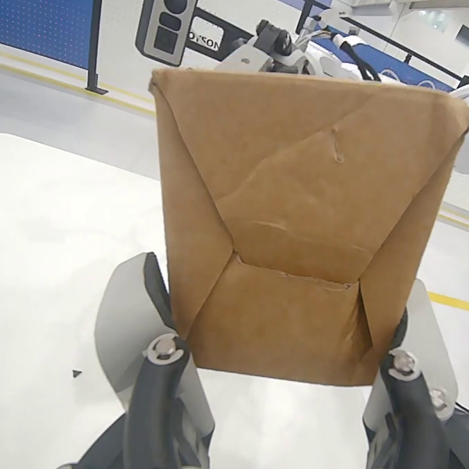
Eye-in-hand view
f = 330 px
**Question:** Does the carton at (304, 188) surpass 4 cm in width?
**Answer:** yep

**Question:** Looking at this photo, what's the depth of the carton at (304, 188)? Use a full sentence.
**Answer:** From the lens, the carton at (304, 188) is about 3 in away.

